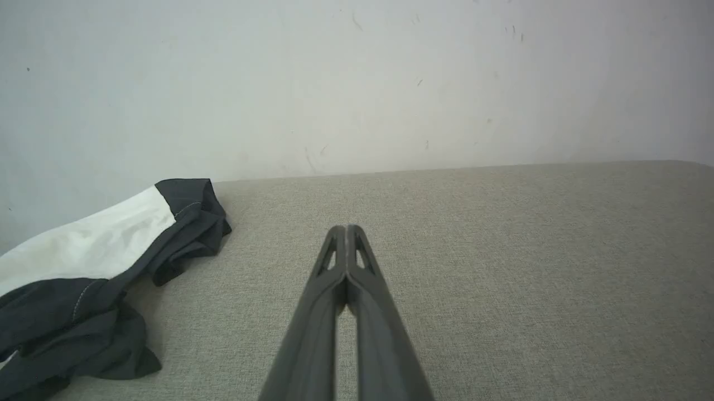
Can you tell how far the pale wall at <357, 83> is from the camera? Answer in a sentence.
Answer: In this image, the depth of the pale wall at <357, 83> is roughly 528 millimetres.
Which one is less deep in the scene, the garment at <94, 245> or the point at <165, 160>? Answer in a sentence.
Answer: When the garment at <94, 245> and the point at <165, 160> are compared by distance to the camera, the closer is the garment at <94, 245>.
How far is the point at <591, 194> from where the picture was taken? Answer in a sentence.
Answer: The camera's distance to the point at <591, 194> comes out to 381 millimetres.
